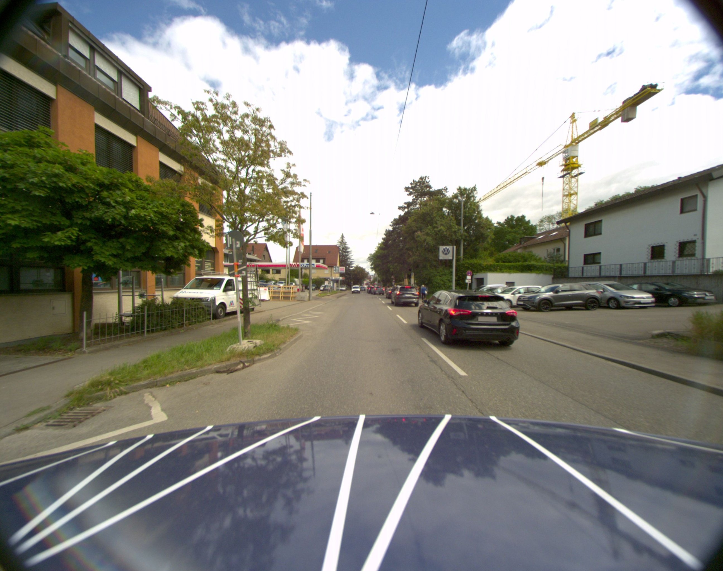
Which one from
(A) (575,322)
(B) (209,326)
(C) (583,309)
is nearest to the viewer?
(B) (209,326)

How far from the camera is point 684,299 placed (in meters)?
13.3

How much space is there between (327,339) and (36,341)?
7.65 m

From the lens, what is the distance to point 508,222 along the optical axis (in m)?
78.8

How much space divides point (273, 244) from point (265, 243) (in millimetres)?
734

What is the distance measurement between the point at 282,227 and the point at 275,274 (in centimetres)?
7058

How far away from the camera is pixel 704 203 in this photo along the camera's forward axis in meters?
15.4

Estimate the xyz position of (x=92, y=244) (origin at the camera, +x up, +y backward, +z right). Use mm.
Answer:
(926, -5374, -5716)

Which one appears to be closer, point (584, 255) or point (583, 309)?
point (583, 309)

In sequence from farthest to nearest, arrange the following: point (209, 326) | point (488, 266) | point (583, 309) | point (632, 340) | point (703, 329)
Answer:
point (488, 266) > point (583, 309) > point (209, 326) > point (632, 340) > point (703, 329)

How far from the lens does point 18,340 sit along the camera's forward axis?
641 centimetres

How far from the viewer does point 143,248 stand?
6.11 meters

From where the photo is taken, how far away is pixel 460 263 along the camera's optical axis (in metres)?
29.1

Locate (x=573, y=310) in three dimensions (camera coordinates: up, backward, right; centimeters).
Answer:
(-132, -1517, 1255)

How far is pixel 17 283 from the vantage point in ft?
21.5

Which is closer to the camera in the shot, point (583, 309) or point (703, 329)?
point (703, 329)

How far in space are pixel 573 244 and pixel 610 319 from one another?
18932 mm

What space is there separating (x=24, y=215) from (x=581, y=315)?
60.5 feet

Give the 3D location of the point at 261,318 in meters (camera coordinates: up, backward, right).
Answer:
(-1.46, -12.20, -4.89)

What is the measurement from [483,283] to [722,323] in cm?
2249

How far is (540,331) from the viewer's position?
360 inches

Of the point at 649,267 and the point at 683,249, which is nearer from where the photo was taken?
the point at 683,249

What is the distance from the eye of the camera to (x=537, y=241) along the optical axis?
37261 millimetres
